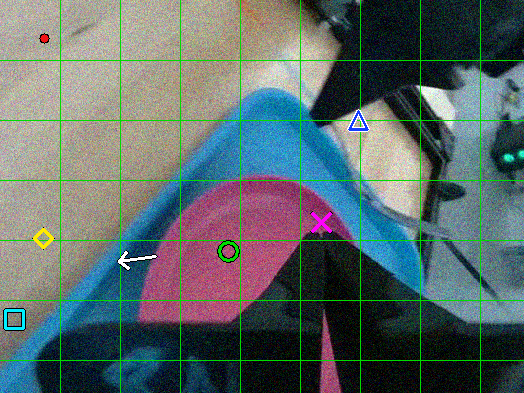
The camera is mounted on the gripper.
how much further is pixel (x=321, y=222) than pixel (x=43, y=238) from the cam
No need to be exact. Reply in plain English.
The additional distance from the camera to pixel (x=321, y=222), beyond pixel (x=43, y=238), is 13 centimeters.
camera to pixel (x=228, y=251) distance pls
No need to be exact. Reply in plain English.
Measured from the camera, pixel (x=228, y=251) is 31 centimeters away.
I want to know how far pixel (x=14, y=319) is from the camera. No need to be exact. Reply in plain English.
The distance from the camera to pixel (x=14, y=319) comes out to 22 centimeters.
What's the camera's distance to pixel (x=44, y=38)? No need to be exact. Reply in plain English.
The distance from the camera to pixel (x=44, y=38) comes out to 27 centimeters.
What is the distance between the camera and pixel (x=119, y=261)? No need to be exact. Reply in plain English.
Pixel (x=119, y=261) is at a depth of 25 centimeters.
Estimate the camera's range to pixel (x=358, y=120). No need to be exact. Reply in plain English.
From the lens, pixel (x=358, y=120) is about 49 centimeters away.
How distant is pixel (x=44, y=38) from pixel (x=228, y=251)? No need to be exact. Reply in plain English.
As the crow flies, pixel (x=228, y=251) to pixel (x=44, y=38) is 22 centimeters.
